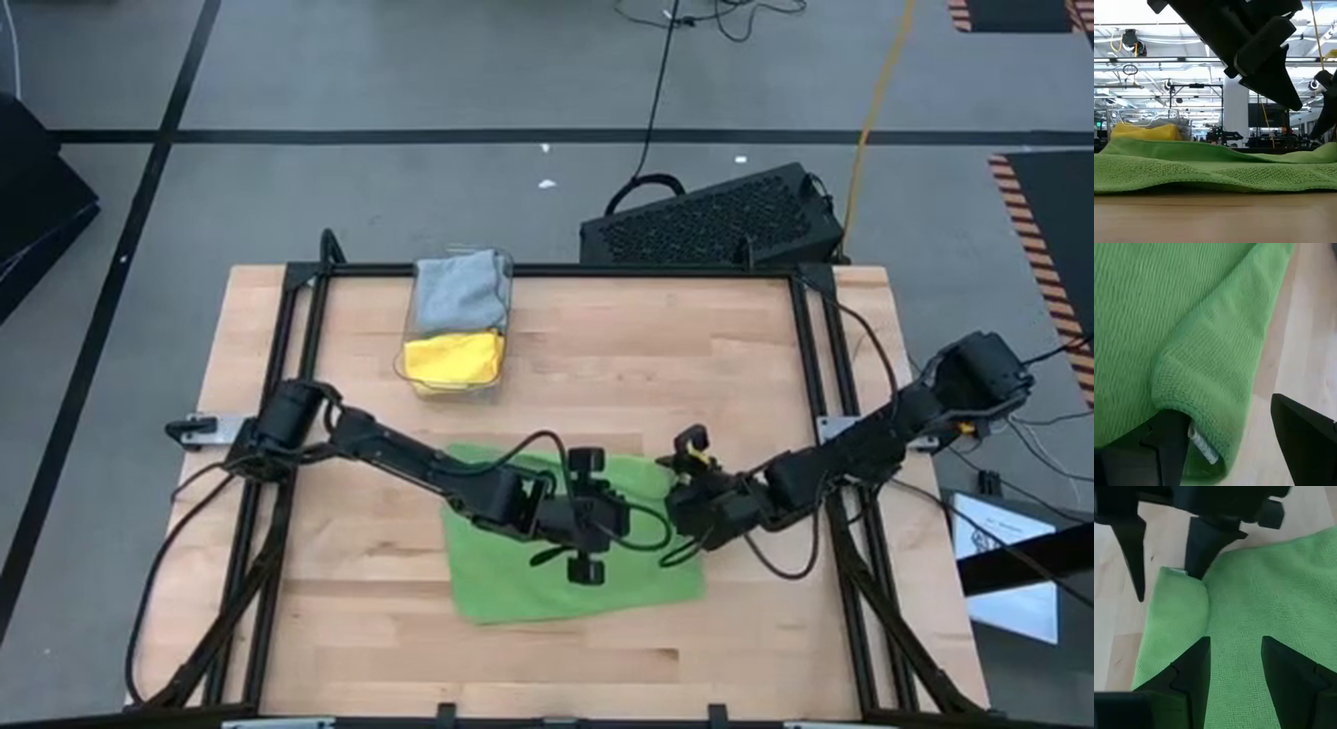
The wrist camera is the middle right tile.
If you want to line up with the white tag located at [1203, 444], is it a left or a right move?
Answer: Left
